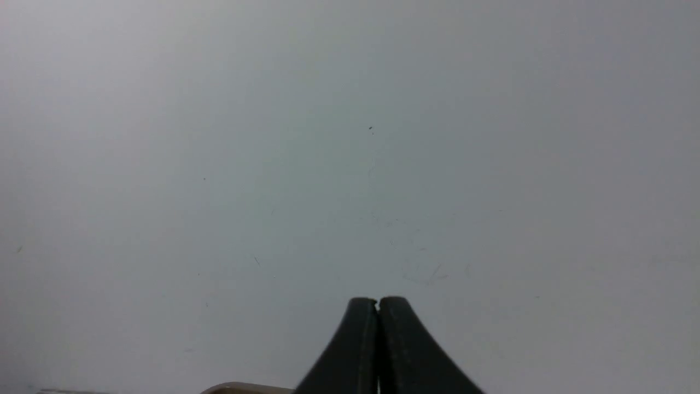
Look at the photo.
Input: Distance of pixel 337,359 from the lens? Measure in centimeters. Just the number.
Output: 8.7
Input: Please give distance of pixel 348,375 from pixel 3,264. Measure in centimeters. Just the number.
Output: 51.0
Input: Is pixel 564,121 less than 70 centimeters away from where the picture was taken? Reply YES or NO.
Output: YES
